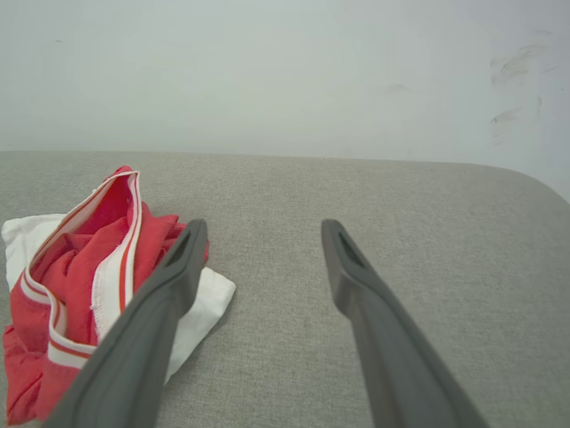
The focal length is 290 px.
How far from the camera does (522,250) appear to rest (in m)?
0.30

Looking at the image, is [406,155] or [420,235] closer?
[420,235]

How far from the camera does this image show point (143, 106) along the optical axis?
22.35 inches

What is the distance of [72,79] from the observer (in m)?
0.54

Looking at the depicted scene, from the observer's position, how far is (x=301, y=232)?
11.93 inches

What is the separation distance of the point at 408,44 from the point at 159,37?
1.413 ft

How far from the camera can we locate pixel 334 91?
0.54 meters

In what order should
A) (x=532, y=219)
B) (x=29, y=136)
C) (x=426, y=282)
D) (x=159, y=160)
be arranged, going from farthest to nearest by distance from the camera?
(x=29, y=136)
(x=159, y=160)
(x=532, y=219)
(x=426, y=282)

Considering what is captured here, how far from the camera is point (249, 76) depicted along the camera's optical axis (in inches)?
20.67

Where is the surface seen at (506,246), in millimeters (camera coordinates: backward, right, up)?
(-302, 221, -32)

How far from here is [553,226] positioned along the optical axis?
33.5 centimetres

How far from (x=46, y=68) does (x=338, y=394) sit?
0.75m

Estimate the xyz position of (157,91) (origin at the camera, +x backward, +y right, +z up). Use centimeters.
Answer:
(-55.0, -25.3, 24.4)

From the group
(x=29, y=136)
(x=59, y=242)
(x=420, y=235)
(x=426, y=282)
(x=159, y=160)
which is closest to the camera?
(x=59, y=242)

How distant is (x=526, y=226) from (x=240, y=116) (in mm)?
477

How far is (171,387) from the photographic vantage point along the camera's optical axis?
189 mm

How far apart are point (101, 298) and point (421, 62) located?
56.7cm

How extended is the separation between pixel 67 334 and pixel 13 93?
0.72m

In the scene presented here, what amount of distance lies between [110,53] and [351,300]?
0.64 meters

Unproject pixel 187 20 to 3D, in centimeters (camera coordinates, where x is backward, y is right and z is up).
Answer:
(-47.5, -16.7, 33.3)

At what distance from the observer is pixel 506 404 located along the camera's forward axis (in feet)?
0.63

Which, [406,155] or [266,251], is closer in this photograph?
[266,251]

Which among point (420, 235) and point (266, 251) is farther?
point (420, 235)
